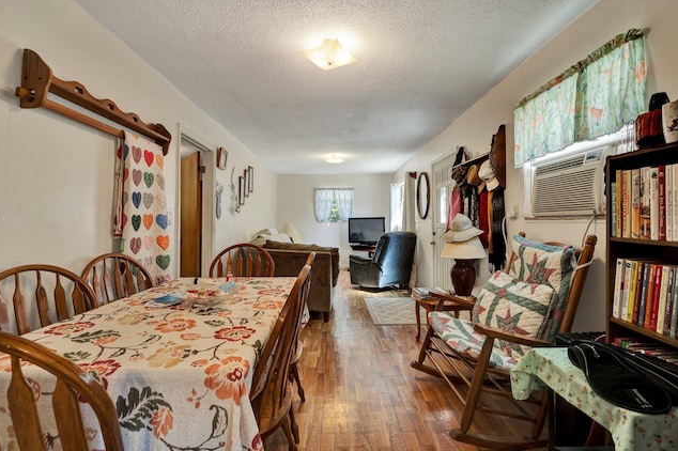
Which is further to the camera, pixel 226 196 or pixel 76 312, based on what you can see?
pixel 226 196

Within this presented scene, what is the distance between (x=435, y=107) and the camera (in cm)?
307

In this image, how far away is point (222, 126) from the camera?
368 cm

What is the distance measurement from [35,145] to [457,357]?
8.51ft

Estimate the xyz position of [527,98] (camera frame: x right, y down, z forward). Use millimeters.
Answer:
(1257, -844, 2100)

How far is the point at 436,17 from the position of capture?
1.71 metres

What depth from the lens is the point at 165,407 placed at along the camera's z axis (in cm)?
79

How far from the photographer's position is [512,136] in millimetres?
2371

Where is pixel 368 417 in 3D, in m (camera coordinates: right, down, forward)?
(0.17, 1.08, 1.77)

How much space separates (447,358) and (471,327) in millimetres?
322

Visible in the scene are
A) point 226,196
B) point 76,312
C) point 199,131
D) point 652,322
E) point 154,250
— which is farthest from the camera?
point 226,196

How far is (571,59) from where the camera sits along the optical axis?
179 cm

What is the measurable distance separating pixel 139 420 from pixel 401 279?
15.3 ft

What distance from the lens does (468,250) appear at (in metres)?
2.55

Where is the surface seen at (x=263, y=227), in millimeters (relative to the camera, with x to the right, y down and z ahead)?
(-1421, 30, 5933)

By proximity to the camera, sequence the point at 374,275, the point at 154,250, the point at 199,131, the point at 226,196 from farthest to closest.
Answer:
1. the point at 374,275
2. the point at 226,196
3. the point at 199,131
4. the point at 154,250

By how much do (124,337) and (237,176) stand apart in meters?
3.50

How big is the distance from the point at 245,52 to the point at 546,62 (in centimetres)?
193

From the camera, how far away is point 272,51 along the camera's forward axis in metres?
2.05

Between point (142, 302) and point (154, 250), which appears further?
point (154, 250)

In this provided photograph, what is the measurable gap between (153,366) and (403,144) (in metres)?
4.29

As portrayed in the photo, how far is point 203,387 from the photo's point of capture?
2.61 ft

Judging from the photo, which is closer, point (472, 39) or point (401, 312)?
point (472, 39)
